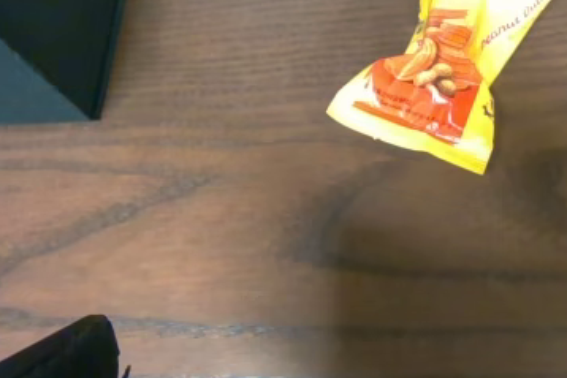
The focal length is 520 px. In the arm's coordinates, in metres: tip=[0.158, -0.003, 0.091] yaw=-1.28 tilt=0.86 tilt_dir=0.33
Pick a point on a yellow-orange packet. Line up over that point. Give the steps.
Yellow-orange packet: pixel (417, 98)
Where the gripper would land: (372, 375)
Offset right in the picture ≈ 0.019 m
Offset up in the picture ≈ 0.097 m
Picture right, in the arm's axes = (cos(yaw), sin(yaw)) = (cos(-1.28), sin(-1.28)) = (0.287, -0.958)
Picture up, in the arm's axes = (-sin(yaw), cos(yaw)) = (0.958, 0.287)
Move = offset right × picture right + offset up × picture up = 0.019 × (0.287, -0.958) + 0.097 × (0.958, 0.287) = (0.098, 0.010) m
Target = tip + move = (0.158, -0.003) + (0.098, 0.010) = (0.256, 0.007) m
Distance to move = √(0.098² + 0.010²) = 0.099 m
Lined up before moving (within 0.02 m)? 0.099 ≥ 0.02, so no
